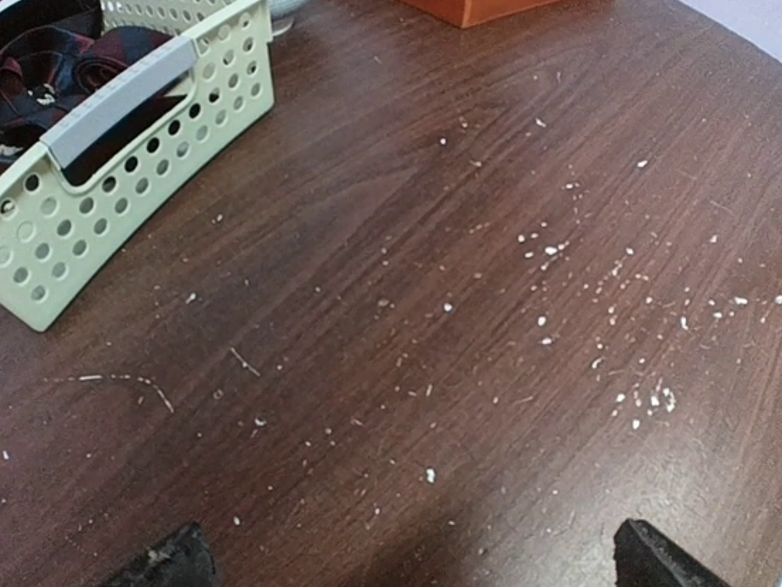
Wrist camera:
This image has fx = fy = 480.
- how much further forward from the gripper tips to the pale perforated plastic basket at 26,243
- 0.088 metres
- What's the lateral misalignment of the pale perforated plastic basket at 26,243 relative to the jaws?
- left by 0.165 metres
